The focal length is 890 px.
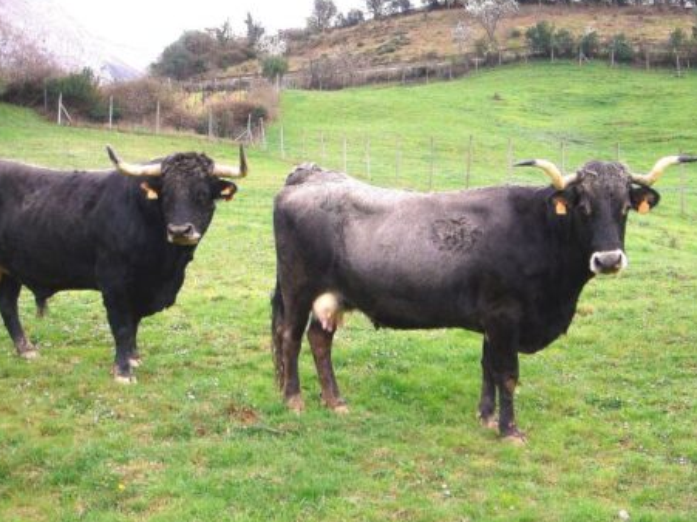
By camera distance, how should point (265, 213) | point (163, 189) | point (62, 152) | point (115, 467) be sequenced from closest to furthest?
point (115, 467) < point (163, 189) < point (265, 213) < point (62, 152)

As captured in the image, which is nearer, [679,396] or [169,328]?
[679,396]

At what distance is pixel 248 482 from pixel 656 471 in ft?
12.8

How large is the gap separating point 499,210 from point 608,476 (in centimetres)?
297

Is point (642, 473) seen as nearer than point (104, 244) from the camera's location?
Yes

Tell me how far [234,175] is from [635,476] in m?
5.82

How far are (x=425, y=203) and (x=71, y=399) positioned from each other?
4659 mm

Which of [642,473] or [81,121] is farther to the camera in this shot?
[81,121]

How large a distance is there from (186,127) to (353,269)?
4278cm

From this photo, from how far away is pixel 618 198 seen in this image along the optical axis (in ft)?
29.4

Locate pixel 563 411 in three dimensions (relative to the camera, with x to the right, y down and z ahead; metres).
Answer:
(2.51, 1.76, 10.35)

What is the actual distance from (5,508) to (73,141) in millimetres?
36156

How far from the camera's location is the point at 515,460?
8.81 metres

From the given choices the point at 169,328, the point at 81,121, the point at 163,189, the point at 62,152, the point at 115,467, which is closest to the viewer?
the point at 115,467

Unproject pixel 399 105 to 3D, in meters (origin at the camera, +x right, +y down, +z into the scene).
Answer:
(3.69, -11.22, 64.14)

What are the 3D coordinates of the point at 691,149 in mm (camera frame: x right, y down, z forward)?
(19587, -6397, 50399)

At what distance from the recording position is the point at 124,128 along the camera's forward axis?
47251 mm

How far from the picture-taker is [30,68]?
5147cm

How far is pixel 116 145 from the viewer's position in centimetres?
4139

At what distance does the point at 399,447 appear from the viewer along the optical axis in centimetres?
910

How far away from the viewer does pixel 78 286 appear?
38.6 feet

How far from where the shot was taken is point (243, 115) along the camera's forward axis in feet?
172

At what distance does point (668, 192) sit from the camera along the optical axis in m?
36.3
